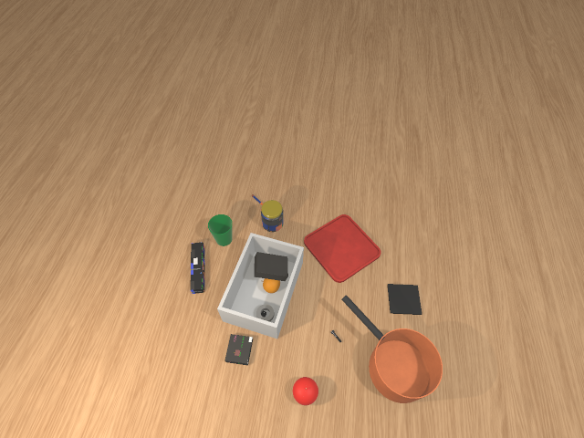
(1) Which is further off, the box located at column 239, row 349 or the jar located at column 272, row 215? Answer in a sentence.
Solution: Of the box located at column 239, row 349 and the jar located at column 272, row 215, the one farther from the camera is the jar.
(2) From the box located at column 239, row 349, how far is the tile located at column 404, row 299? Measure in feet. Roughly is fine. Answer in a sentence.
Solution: The straight-line distance between the box located at column 239, row 349 and the tile located at column 404, row 299 is 2 ft.
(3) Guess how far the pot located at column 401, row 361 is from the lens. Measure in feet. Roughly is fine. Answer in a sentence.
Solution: The depth at the pot located at column 401, row 361 is 4 ft.
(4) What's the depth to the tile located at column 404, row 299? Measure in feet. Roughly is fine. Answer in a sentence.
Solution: The z-distance from the camera to the tile located at column 404, row 299 is 4 ft.
